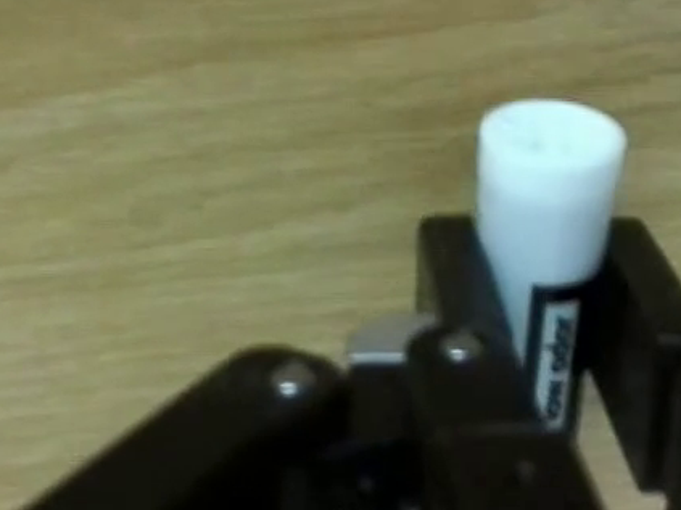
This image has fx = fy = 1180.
- front-most of the point at [288, 417], the point at [234, 300]: The point at [288, 417].
- nearer item, the point at [243, 108] vs the point at [66, 407]: The point at [243, 108].
- depth to the point at [260, 264]: 18 cm.
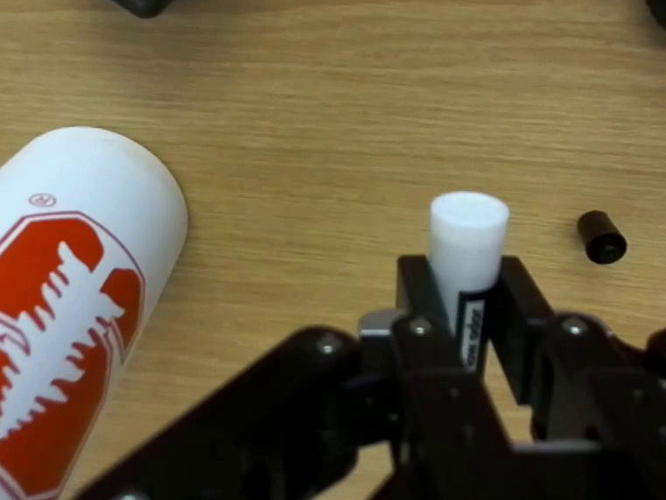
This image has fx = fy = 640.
- front-most of the marker near [468, 242], the point at [479, 69]: The marker near [468, 242].
- nearer item, the point at [50, 320] vs the point at [461, 156]: The point at [50, 320].
- depth to the small black cap near [600, 236]: 29 cm.
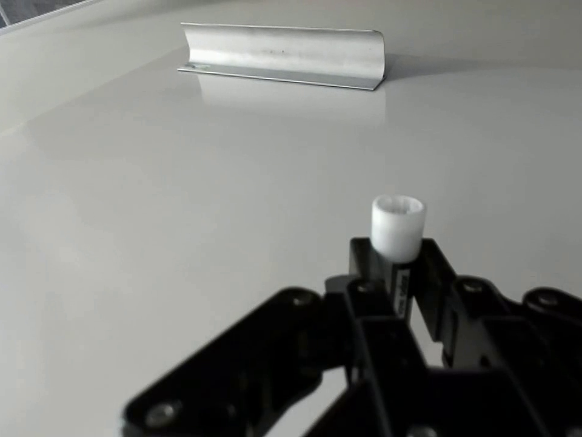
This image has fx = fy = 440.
- front-most of the point at [133, 138], the grey ledge near [283, 55]: The point at [133, 138].
- nearer item, the point at [102, 223] vs the point at [134, 19]: The point at [102, 223].
- depth to the point at [253, 285]: 29 cm.
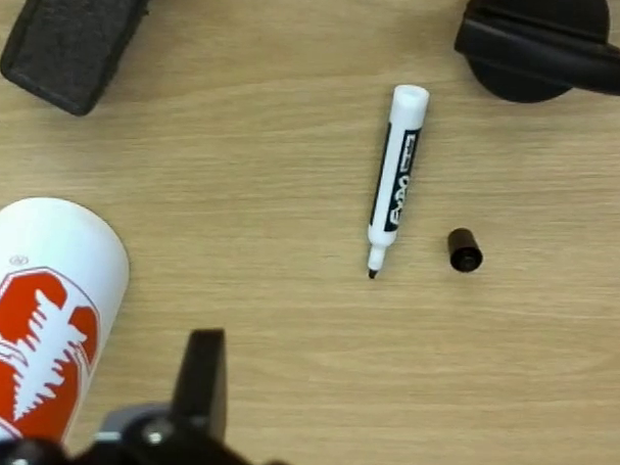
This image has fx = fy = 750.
- front-most of the black bottle lid near [535, 31], the round wooden table near [258, 139]: The black bottle lid.
- nearer item, the point at [50, 461] vs the marker near [396, 170]: The point at [50, 461].
- depth to the dark eraser block near [99, 5]: 35 cm.
